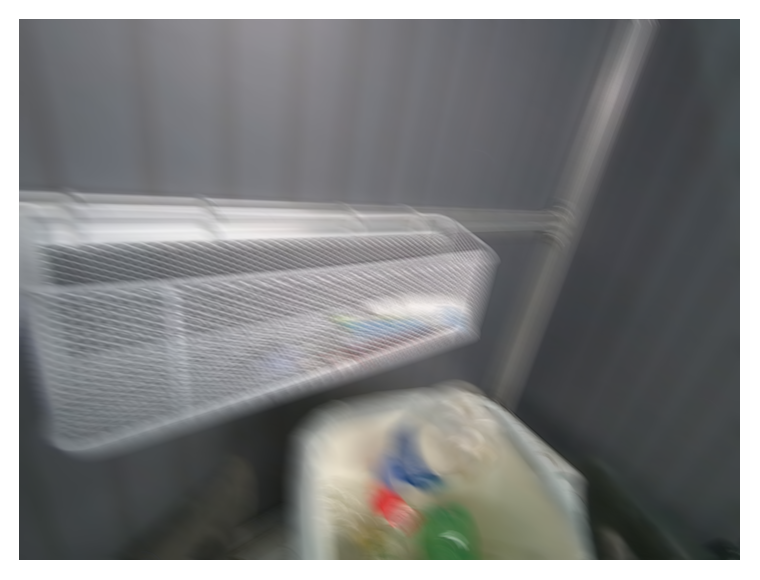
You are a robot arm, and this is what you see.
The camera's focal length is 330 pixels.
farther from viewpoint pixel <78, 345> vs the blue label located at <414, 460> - the blue label located at <414, 460>
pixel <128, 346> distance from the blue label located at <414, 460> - 27.3 cm
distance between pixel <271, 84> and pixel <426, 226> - 23.1 cm
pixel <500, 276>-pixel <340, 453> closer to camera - pixel <340, 453>
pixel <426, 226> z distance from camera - 44.8 cm
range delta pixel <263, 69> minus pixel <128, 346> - 8.4 cm
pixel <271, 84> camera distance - 30.5 cm
